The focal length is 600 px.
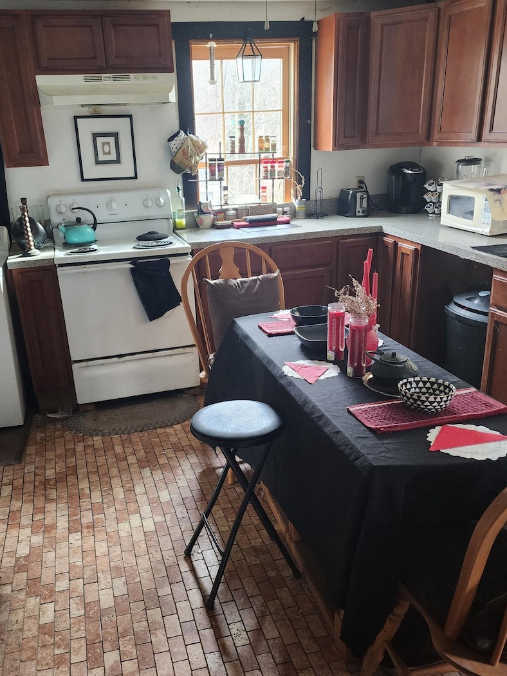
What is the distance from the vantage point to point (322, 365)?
2150 mm

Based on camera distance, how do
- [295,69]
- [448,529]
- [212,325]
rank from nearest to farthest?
[448,529], [212,325], [295,69]

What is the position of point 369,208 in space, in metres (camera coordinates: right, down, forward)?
(0.82, -0.92, 4.35)

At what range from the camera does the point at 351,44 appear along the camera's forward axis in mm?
3880

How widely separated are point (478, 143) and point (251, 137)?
148 centimetres

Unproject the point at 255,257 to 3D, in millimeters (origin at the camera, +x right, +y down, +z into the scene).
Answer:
(8, -487, 3700)

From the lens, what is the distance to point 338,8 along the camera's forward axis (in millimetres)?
4117

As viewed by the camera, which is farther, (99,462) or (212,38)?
(212,38)

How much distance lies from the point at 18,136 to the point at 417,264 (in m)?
2.45

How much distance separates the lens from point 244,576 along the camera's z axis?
2.18 meters

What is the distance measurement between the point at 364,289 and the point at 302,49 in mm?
2713

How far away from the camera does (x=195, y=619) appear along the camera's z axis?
6.50 feet

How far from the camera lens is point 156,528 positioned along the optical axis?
246cm

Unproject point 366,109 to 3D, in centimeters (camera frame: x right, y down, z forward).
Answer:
(73, -147, 401)

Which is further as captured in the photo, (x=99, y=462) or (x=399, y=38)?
(x=399, y=38)

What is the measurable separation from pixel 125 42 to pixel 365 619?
3209 mm

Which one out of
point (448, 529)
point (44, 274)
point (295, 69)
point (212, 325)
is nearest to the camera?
point (448, 529)

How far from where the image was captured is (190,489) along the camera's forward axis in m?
2.74

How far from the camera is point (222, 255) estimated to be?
2.95m

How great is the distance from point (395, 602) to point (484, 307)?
2082mm

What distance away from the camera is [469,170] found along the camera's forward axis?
13.2 feet

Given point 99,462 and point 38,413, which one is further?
point 38,413

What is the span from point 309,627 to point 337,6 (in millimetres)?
3822
